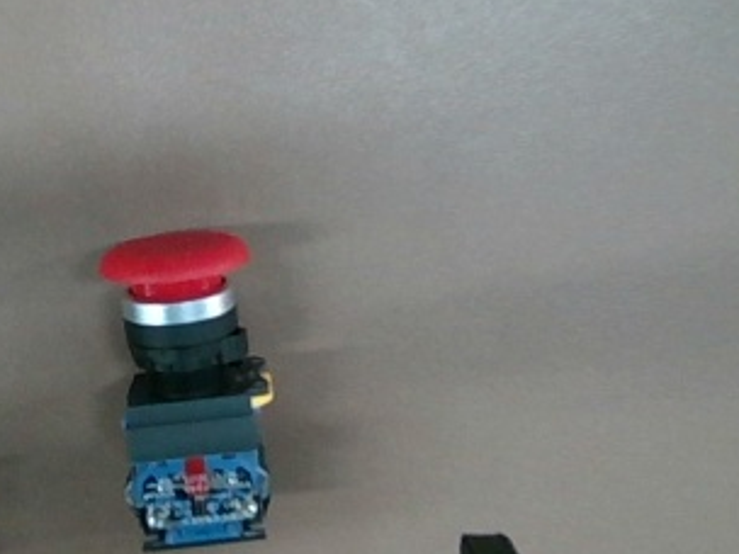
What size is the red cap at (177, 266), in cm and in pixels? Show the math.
Actual size ≈ 3.7 cm
Edge pixels: (100, 274), (248, 259)
Size in the image = √((248 − 100)² + (274 − 259)²) = 149 px
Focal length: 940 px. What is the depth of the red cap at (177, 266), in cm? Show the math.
Depth = focal length × actual size ÷ size in the image = 940 × 3.7 ÷ 149 = 23.3 cm
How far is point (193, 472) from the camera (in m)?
0.240
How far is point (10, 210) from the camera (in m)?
0.260
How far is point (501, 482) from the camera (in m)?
0.268
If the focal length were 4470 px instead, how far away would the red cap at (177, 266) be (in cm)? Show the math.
Depth = focal length × actual size ÷ size in the image = 4470 × 3.7 ÷ 149 = 111.0 cm
